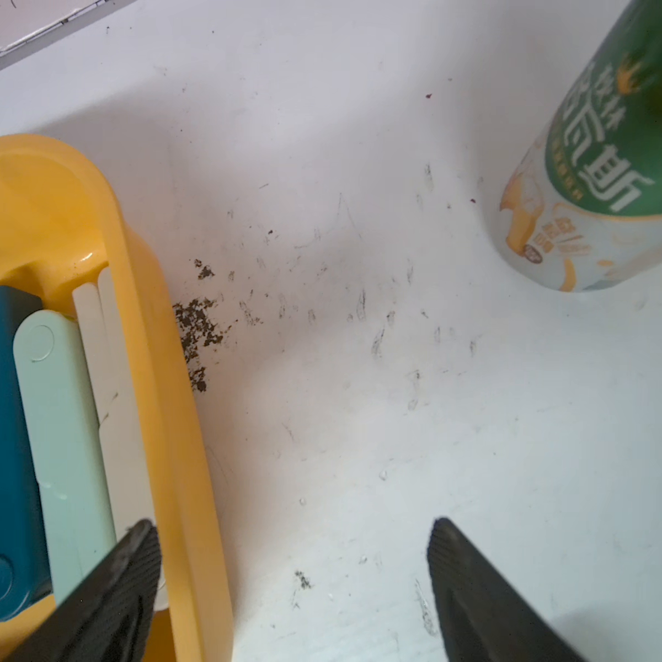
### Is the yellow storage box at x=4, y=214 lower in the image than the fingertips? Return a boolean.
False

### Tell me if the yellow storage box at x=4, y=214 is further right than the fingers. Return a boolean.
False

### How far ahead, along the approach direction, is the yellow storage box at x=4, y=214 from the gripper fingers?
0.110 m

